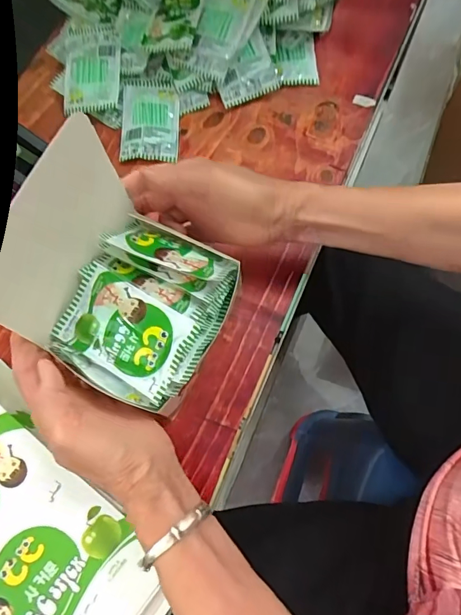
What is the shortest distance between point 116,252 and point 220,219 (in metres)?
0.093

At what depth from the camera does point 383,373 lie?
2.204 feet

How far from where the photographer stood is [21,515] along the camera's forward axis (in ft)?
1.143

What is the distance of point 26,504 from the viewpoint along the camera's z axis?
1.152 ft

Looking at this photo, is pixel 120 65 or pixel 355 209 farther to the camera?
pixel 120 65

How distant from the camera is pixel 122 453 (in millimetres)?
298

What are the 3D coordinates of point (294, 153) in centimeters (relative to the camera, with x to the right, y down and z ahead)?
(7.1, -17.1, 49.2)

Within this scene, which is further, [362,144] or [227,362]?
[362,144]

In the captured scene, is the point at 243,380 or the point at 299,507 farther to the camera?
the point at 299,507

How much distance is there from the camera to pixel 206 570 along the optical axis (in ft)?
0.911

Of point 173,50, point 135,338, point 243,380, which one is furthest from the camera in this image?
point 173,50

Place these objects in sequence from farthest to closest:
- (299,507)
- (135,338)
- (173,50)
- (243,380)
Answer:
(173,50) → (299,507) → (243,380) → (135,338)

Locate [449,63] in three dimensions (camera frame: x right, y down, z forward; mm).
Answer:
(586, -652, 1186)

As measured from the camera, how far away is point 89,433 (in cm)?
29.5

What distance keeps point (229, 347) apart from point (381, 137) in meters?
1.023

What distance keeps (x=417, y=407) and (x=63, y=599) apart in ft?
1.755

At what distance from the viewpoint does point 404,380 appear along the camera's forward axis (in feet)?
2.179

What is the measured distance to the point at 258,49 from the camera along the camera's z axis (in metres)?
0.519

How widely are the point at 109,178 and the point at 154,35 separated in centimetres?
27.8

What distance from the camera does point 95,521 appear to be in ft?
1.156

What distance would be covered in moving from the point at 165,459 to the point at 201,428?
0.271 ft

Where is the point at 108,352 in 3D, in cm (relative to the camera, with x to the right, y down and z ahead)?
(-9.4, 3.5, 34.0)

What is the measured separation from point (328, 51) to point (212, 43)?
14.3cm
